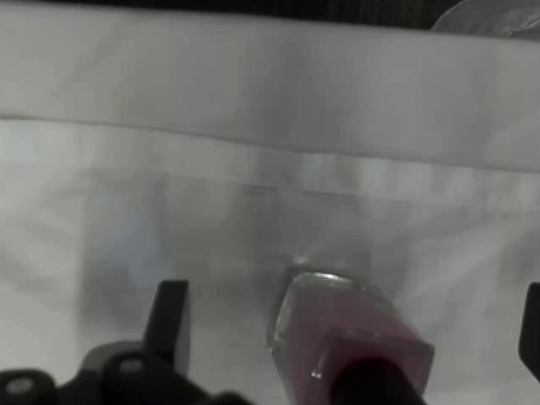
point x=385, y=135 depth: 0.177 metres
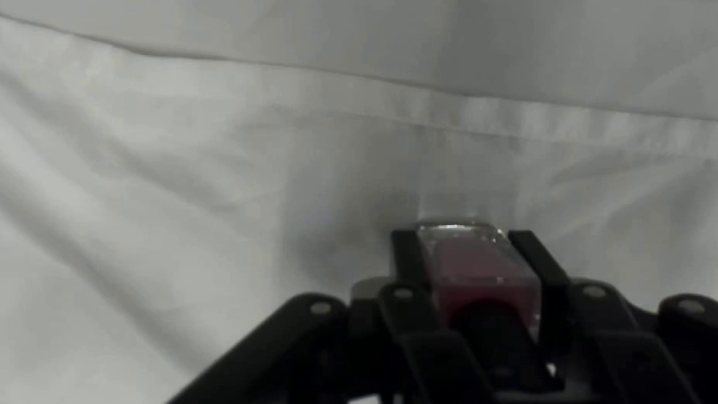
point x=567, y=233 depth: 0.180 metres
